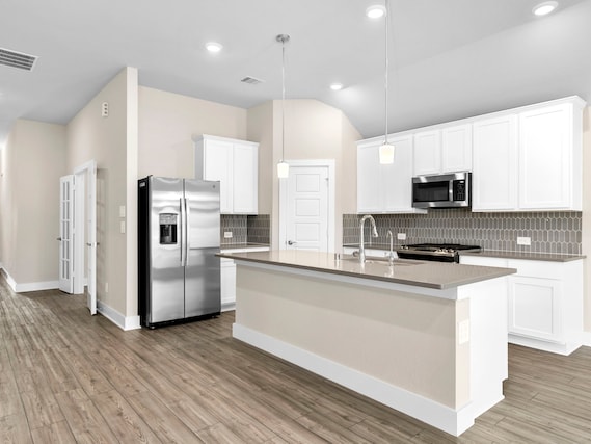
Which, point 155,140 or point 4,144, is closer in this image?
point 155,140

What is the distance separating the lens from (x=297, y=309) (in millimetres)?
3430

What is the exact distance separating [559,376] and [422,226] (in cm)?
264

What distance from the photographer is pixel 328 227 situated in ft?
18.3

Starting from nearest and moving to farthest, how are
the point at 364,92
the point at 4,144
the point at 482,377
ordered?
the point at 482,377 → the point at 364,92 → the point at 4,144

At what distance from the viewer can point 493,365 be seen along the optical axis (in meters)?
2.68

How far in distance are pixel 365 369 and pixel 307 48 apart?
3054mm

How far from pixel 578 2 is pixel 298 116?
11.0 feet

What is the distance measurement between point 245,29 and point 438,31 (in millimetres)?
1738

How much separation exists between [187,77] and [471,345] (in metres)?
4.20

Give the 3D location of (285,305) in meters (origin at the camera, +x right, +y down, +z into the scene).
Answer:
(-0.09, 0.75, 3.57)

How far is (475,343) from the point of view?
250cm

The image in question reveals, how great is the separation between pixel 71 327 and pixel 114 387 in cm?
213

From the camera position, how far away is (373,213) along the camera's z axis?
5.70m

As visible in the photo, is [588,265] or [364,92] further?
[364,92]

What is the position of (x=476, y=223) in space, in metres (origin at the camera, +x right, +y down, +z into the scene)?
(2.23, 0.01, 4.89)

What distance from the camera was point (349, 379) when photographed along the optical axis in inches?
115

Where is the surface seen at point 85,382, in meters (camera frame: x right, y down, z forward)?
(-1.63, 1.25, 3.11)

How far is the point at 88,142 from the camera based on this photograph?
5990 millimetres

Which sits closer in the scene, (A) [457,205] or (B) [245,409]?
(B) [245,409]

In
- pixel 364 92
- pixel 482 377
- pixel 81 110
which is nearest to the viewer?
pixel 482 377

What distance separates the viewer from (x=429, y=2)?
3.08 m

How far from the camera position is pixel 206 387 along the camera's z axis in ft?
9.81
